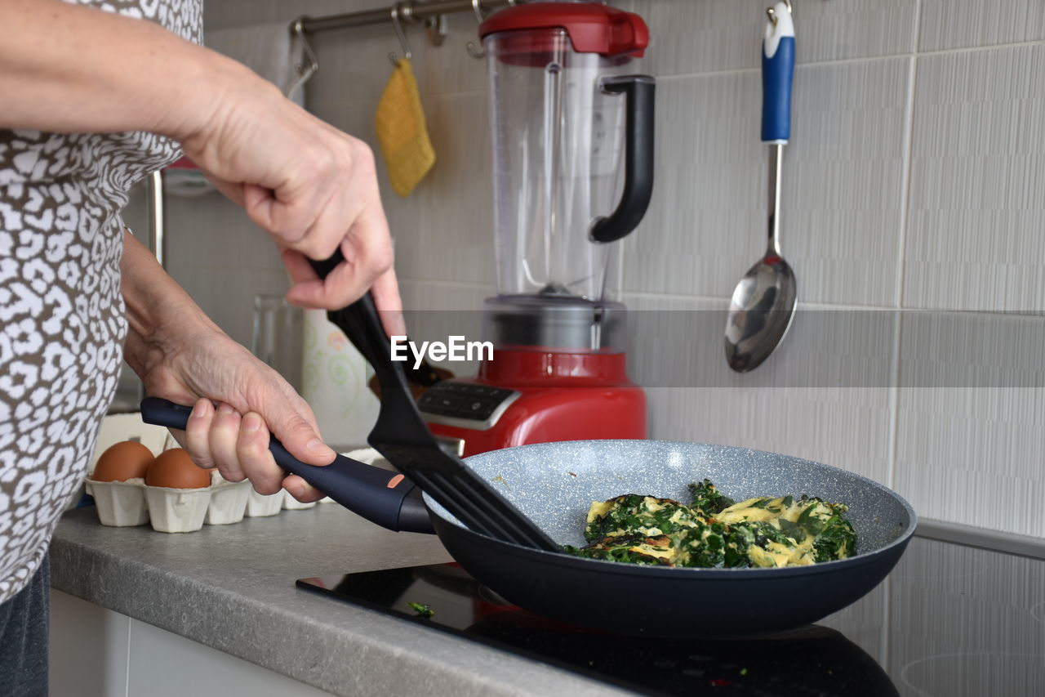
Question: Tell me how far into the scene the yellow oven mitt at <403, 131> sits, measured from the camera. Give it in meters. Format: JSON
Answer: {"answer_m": 1.556}

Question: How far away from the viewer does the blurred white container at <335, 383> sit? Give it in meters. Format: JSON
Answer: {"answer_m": 1.514}

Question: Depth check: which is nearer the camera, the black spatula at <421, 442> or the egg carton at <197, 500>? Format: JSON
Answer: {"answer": "black spatula"}

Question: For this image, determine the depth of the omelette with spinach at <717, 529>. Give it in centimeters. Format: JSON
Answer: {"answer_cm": 92.2}

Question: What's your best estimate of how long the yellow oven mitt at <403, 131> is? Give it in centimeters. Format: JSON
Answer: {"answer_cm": 13.2}

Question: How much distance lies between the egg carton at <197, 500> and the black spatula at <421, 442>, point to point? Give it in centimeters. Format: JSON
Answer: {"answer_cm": 34.2}

